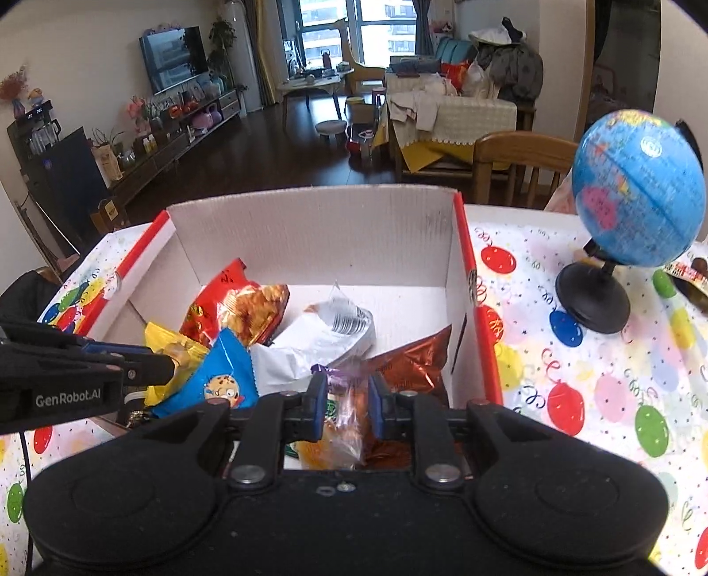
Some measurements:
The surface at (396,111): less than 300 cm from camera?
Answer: Yes
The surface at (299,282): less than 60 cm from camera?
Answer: Yes
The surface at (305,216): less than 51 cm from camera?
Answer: Yes
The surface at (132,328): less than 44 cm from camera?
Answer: Yes
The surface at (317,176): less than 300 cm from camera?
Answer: Yes
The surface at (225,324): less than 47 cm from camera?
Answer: Yes
